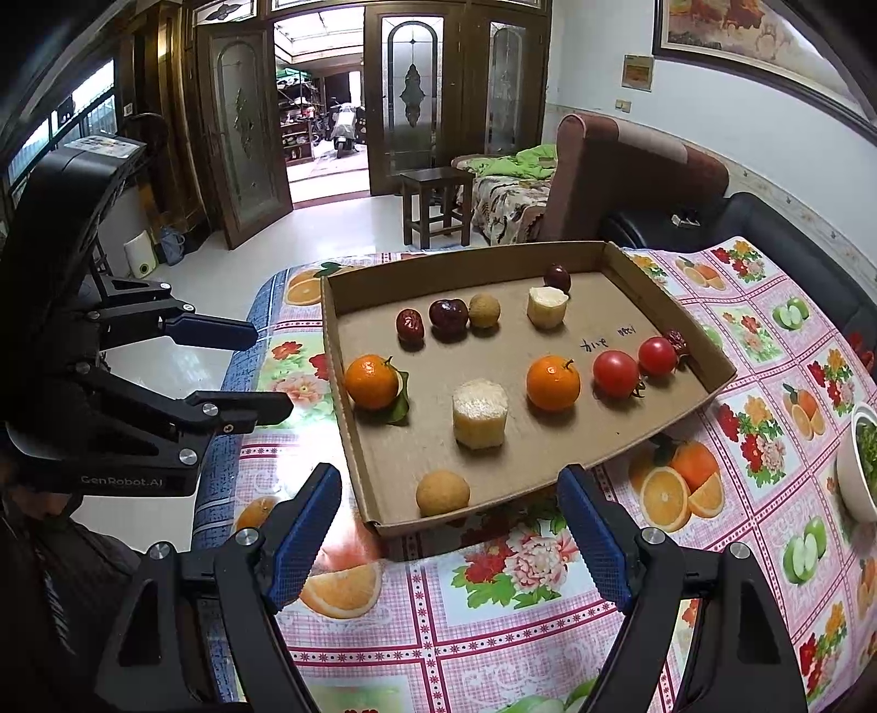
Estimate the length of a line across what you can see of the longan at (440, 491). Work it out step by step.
True span ≈ 2.8 cm
Opposite edges: (415, 497), (469, 485)
Span in the image = √((469 − 415)² + (497 − 485)²) = 55 px
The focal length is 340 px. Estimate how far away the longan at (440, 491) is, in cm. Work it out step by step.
Distance = focal length × true span ÷ span in the image = 340 × 2.8 ÷ 55 = 17.3 cm
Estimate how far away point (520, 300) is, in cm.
29.8
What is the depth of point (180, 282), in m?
1.840
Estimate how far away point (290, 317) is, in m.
0.273
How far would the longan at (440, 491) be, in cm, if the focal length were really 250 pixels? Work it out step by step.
Distance = focal length × true span ÷ span in the image = 250 × 2.8 ÷ 55 = 12.7 cm
